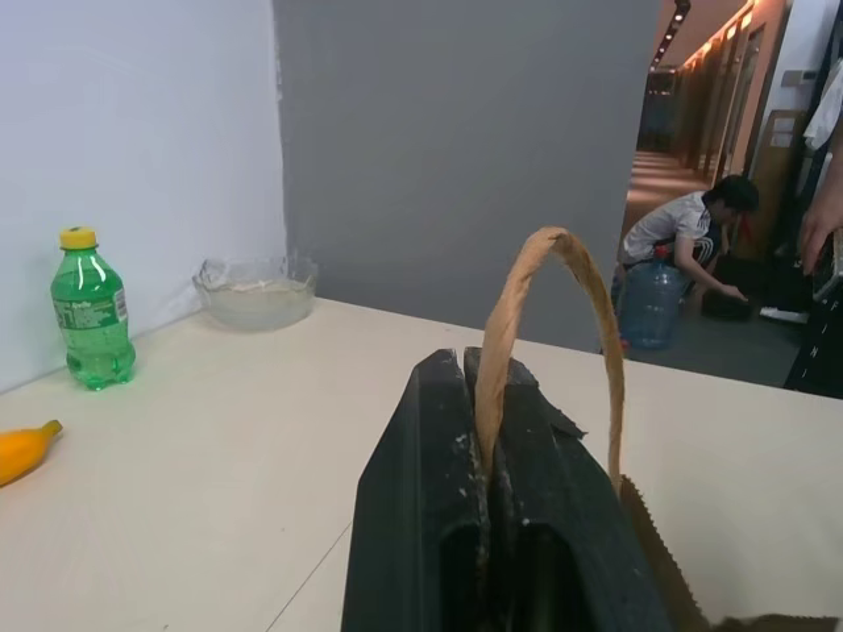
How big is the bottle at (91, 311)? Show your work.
Real size: about 16.2 cm
Opposite edges: (73, 228), (108, 384)
Size in pixels = sqrt((108 - 73)^2 + (384 - 228)^2) = 160 px
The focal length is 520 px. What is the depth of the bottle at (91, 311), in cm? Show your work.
Distance from the camera = focal length * real size / size in pixels = 520 * 16.2 / 160 = 52.6 cm
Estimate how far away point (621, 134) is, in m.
0.688
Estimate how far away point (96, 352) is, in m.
0.518
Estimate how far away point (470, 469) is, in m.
0.061
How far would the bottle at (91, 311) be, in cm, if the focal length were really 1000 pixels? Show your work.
Distance from the camera = focal length * real size / size in pixels = 1000 * 16.2 / 160 = 101.2 cm
